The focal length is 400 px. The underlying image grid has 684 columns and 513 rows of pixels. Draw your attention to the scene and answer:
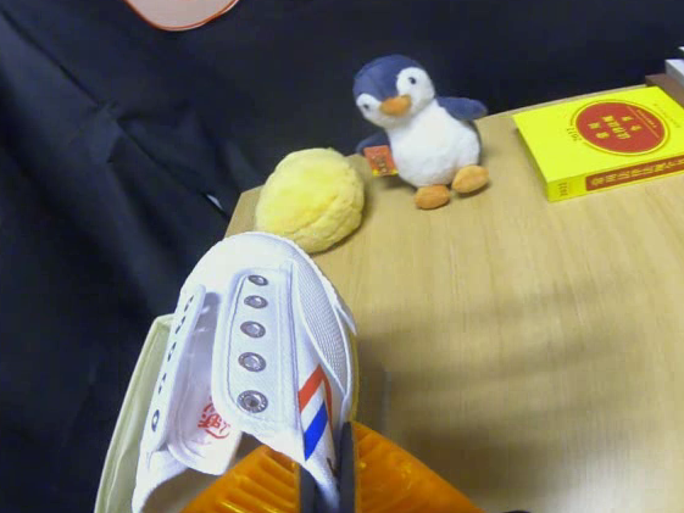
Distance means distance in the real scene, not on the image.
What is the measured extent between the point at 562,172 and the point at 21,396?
3.517ft

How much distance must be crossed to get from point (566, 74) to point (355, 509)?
778 millimetres

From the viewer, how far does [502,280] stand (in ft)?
1.354

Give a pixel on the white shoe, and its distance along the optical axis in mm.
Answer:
(252, 367), 131 mm

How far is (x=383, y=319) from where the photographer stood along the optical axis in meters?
0.450

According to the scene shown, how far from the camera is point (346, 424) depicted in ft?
0.436

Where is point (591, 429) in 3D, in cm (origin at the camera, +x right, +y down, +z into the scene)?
(22.1, 17.2, 26.9)

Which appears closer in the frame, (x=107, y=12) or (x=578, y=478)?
(x=578, y=478)

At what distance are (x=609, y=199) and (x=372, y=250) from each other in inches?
12.66

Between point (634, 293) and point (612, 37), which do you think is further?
point (612, 37)

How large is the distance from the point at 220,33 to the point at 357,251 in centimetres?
55.9

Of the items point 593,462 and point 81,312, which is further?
point 81,312

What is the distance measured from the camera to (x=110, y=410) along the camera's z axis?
0.800 metres

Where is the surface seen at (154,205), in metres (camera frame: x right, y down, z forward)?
(-0.483, -0.153, 0.946)

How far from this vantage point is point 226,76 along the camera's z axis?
0.733 meters

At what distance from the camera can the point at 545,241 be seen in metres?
0.418

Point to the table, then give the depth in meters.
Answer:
(630, 355), 0.292 meters

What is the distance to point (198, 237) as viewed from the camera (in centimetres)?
105.0

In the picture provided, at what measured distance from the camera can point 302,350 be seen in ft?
0.471
